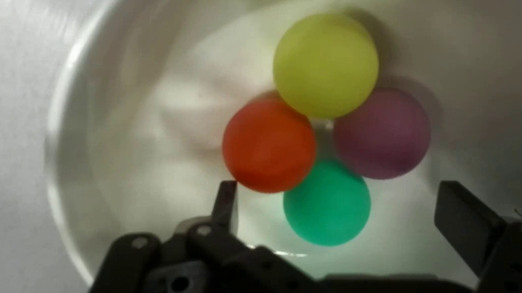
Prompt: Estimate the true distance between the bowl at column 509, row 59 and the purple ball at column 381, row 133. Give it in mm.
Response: The distance from the bowl at column 509, row 59 to the purple ball at column 381, row 133 is 52 mm.

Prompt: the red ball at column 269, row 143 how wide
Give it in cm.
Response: Edge to edge, the red ball at column 269, row 143 spans 3.8 cm.

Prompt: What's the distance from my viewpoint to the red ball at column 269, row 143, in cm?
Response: The red ball at column 269, row 143 appears at a camera distance of 14.1 cm.

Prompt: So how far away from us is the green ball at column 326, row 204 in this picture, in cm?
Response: The green ball at column 326, row 204 lies at roughly 15.8 cm from the camera.

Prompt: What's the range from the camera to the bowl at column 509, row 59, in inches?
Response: In camera coordinates, the bowl at column 509, row 59 has a depth of 5.3 in.

